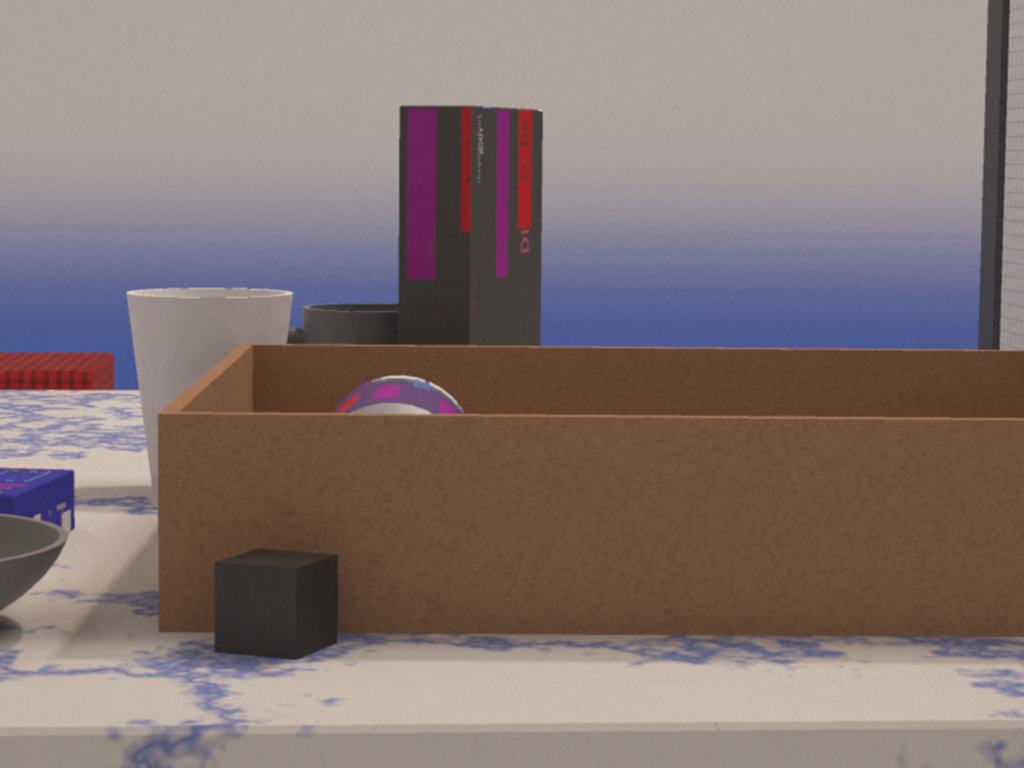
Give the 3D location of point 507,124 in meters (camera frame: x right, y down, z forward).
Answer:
(-0.002, -0.128, 1.165)

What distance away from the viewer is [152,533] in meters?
1.017

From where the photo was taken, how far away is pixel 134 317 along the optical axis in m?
1.116

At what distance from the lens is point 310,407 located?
1.096 metres

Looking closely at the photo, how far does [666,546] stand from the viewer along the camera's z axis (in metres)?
0.808

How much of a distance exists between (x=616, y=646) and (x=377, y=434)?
108mm

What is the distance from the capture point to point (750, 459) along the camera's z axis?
806mm

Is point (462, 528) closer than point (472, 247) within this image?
Yes

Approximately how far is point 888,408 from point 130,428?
0.503m

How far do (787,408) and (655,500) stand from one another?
30.6 centimetres

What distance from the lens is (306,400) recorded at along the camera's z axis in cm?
109.6

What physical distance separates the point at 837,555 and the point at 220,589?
0.689 ft

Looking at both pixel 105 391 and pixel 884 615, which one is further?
pixel 105 391

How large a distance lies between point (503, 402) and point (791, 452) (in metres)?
0.308

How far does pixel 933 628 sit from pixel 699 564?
84 mm

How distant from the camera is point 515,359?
1.096 metres

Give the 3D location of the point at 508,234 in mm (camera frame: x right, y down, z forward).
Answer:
(-2, -74, 1173)

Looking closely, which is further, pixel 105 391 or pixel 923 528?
pixel 105 391

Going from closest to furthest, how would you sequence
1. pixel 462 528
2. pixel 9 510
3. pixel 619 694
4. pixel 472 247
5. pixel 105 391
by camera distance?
pixel 619 694 < pixel 462 528 < pixel 9 510 < pixel 472 247 < pixel 105 391

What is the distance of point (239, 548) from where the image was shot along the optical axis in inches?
31.71

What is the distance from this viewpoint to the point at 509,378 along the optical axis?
1.097 meters

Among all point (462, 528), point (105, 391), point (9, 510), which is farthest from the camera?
point (105, 391)

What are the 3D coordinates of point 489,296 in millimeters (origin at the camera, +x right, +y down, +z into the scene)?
(-11, -43, 1154)
